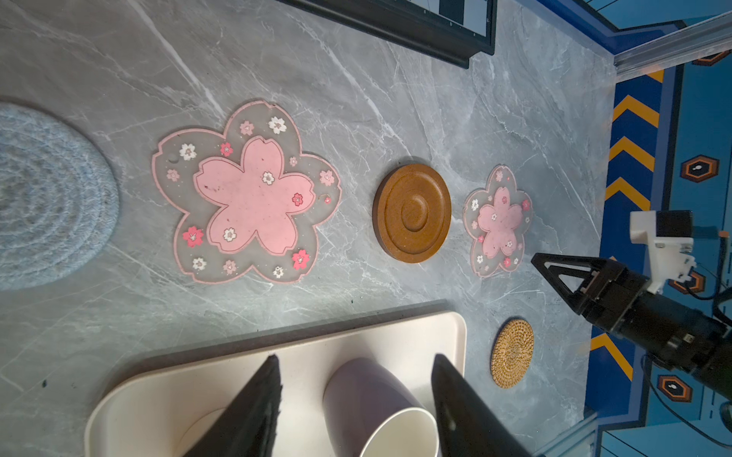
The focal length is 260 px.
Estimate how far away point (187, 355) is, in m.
0.216
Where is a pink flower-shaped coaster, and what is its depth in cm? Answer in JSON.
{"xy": [252, 192], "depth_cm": 22.8}
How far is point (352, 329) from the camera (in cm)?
27.4
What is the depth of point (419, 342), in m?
0.326
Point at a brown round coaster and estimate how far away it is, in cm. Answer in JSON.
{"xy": [413, 208], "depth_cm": 30.5}
